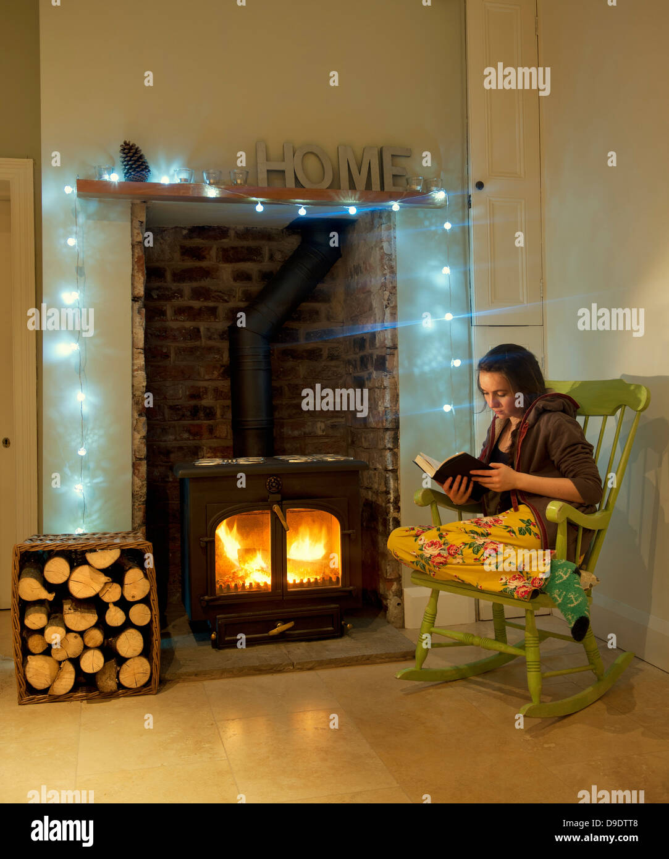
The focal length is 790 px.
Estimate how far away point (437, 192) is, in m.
3.549
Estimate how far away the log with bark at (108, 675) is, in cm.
286.9
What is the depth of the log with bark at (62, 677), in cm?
283.4
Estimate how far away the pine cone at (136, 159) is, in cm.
326.4
